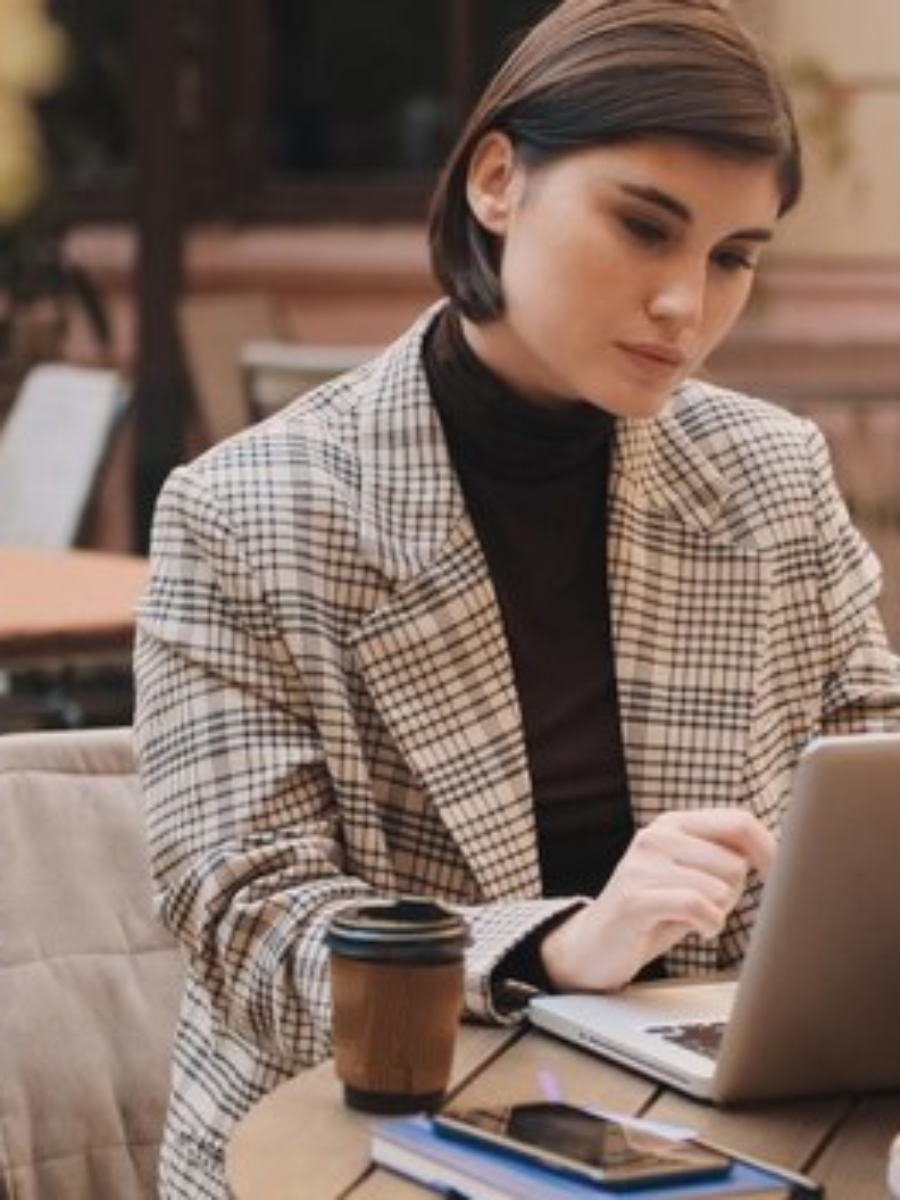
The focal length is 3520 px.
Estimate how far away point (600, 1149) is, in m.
1.675
